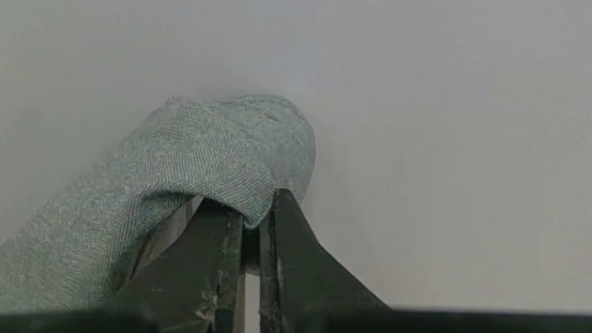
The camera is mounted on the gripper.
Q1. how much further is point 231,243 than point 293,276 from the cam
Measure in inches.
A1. 0.9

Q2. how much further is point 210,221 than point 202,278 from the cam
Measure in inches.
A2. 1.1

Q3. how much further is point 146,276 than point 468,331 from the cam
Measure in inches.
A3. 2.4

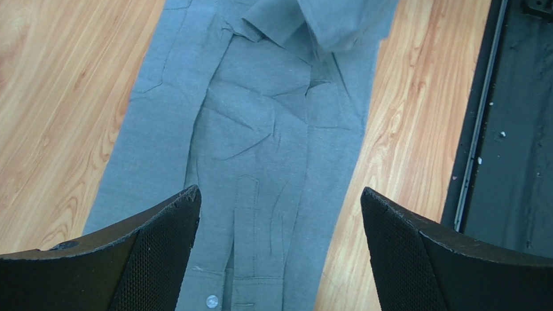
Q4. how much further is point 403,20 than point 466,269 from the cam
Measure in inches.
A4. 11.6

